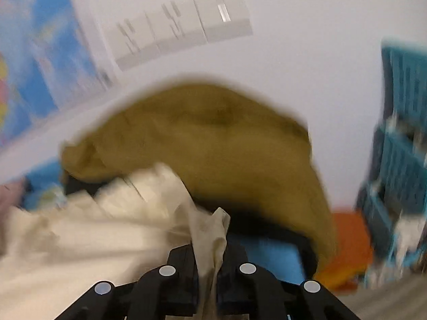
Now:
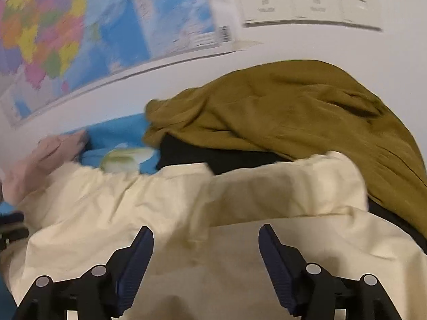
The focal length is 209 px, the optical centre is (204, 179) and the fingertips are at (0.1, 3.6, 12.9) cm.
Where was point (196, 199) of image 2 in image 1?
[77, 225]
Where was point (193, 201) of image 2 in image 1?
[75, 227]
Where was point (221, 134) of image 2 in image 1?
[100, 169]
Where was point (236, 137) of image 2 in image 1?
[107, 170]
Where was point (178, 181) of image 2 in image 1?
[67, 213]
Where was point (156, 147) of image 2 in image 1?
[67, 186]
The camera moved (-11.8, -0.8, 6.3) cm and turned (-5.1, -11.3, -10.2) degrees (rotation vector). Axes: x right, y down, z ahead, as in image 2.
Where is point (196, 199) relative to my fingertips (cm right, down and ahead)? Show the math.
Same point in image 1: (77, 225)
Lens distortion: too large to triangulate
Depth ~ 19.8 cm
Right of the camera = (x - centre x) * depth / focal length = (196 - 204) * 19.8 / 209 = -0.8 cm
Down from the camera = (y - centre y) * depth / focal length = (199 - 179) * 19.8 / 209 = 1.9 cm
From the fingertips = (right, down, depth) - fingertips = (-0.8, 1.9, 19.8) - (0.1, 3.6, 12.9) = (-0.9, -1.7, 6.9) cm
Between the fingers? no
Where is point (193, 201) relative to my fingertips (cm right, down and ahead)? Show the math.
Same point in image 1: (75, 227)
Lens distortion: too large to triangulate
Depth ~ 19.8 cm
Right of the camera = (x - centre x) * depth / focal length = (193 - 204) * 19.8 / 209 = -1.0 cm
Down from the camera = (y - centre y) * depth / focal length = (201 - 179) * 19.8 / 209 = 2.1 cm
From the fingertips = (right, down, depth) - fingertips = (-1.0, 2.1, 19.8) - (0.1, 3.6, 12.9) = (-1.1, -1.5, 6.9) cm
Between the fingers? no
